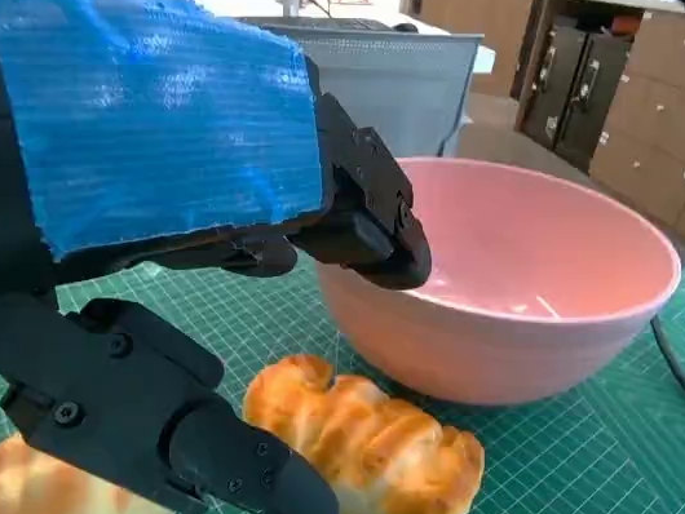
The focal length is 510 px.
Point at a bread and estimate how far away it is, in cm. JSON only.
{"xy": [402, 473], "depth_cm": 19.9}
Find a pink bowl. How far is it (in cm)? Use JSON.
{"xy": [552, 275], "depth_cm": 34.0}
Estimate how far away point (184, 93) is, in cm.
6.1
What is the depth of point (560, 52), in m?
2.830
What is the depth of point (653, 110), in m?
2.214
